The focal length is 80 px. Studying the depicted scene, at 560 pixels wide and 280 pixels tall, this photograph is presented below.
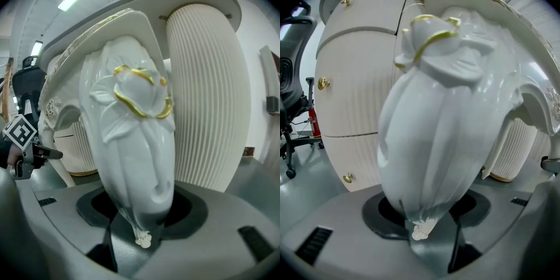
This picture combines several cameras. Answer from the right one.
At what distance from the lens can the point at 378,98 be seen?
23.2 centimetres

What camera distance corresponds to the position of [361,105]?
237 mm

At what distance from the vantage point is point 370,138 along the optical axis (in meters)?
0.29

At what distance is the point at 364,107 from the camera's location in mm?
242

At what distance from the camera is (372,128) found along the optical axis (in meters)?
0.27
